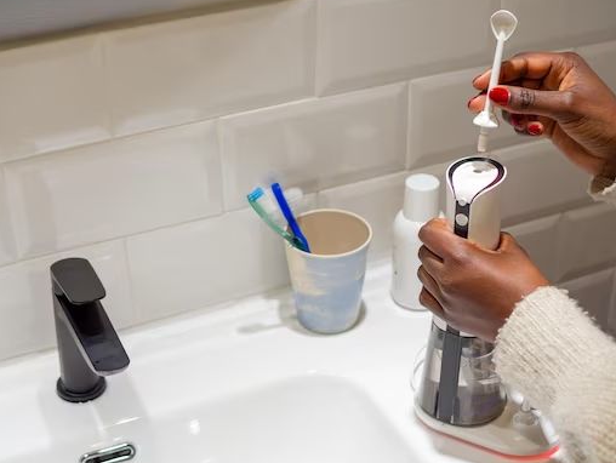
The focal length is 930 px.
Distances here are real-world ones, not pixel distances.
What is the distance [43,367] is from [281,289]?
0.26 metres

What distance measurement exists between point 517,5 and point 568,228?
0.30 meters

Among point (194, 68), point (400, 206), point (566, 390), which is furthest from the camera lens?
point (400, 206)

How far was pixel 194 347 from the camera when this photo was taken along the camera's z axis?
36.1 inches

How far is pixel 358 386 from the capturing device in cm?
87

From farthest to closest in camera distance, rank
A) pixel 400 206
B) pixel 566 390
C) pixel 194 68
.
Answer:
1. pixel 400 206
2. pixel 194 68
3. pixel 566 390

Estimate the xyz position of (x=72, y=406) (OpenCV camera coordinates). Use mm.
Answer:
(-217, 161, 845)

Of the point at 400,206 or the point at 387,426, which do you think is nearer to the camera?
the point at 387,426

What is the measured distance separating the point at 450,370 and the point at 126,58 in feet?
1.27

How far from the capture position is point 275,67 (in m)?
0.87

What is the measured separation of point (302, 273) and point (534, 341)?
0.88 ft

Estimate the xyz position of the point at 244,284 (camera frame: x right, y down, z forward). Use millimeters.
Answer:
(-66, 55, 960)

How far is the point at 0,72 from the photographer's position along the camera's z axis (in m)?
0.76

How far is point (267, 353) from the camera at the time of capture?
0.91 m

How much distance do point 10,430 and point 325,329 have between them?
0.31m

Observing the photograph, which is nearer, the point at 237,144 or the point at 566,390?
the point at 566,390

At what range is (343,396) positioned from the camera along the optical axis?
88 cm

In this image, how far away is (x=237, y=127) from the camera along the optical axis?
0.87 meters

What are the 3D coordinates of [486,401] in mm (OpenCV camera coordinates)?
(157, 149, 815)

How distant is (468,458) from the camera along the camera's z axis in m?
0.80

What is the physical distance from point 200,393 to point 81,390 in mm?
110

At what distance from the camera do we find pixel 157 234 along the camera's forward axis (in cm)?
89

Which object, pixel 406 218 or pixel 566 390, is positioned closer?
pixel 566 390
